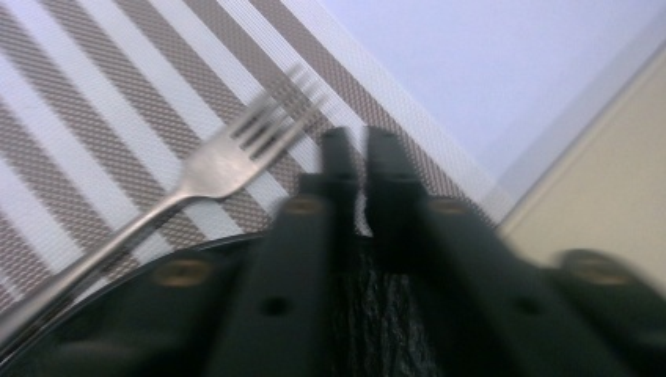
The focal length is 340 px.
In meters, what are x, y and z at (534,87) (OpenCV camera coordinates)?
(0.095, -0.048, 0.160)

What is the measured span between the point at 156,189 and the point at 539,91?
174 millimetres

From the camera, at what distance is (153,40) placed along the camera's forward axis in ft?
0.47

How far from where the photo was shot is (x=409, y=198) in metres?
0.08

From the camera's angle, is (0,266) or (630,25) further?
(630,25)

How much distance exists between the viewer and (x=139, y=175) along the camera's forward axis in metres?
0.13

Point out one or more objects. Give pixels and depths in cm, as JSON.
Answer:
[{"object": "metal fork", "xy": [228, 161], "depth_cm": 13.5}, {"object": "placemat", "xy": [77, 118], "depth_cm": 13.1}]

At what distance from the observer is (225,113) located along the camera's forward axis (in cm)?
13.9

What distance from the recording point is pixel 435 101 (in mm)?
152

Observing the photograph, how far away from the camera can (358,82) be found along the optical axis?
0.491ft

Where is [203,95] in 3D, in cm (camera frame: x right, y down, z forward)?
(-5.3, -3.9, 14.0)

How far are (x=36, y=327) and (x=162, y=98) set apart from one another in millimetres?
90

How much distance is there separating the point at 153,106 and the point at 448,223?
12.3 cm

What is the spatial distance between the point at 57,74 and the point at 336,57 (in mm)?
113

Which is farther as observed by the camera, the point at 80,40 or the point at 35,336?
the point at 80,40

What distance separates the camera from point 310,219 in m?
0.07

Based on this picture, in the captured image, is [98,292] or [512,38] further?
[512,38]

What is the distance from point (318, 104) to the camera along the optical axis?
0.15 meters
